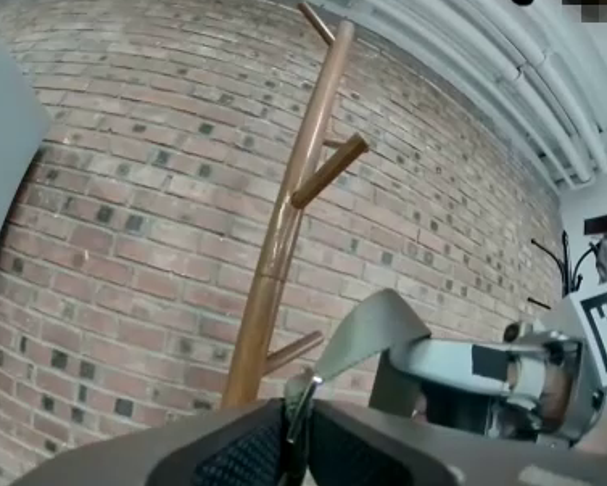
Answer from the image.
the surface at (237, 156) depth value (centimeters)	61.2
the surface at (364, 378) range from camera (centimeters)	57.7
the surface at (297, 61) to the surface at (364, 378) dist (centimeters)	103.5
